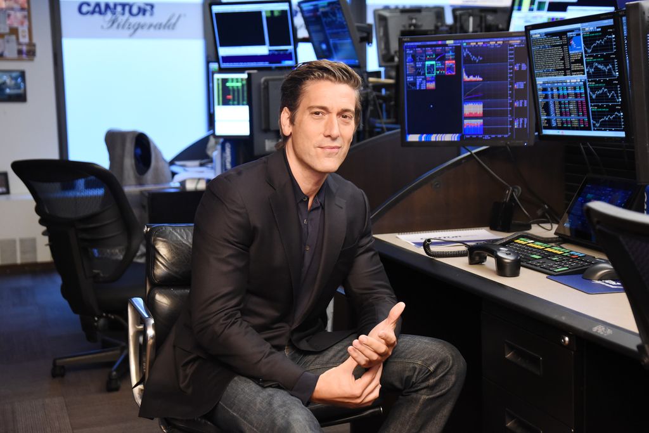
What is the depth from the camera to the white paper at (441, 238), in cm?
242.4
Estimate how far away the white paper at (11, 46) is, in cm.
577.0
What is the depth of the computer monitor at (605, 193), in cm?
215.6
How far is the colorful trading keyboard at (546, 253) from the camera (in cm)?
198.7
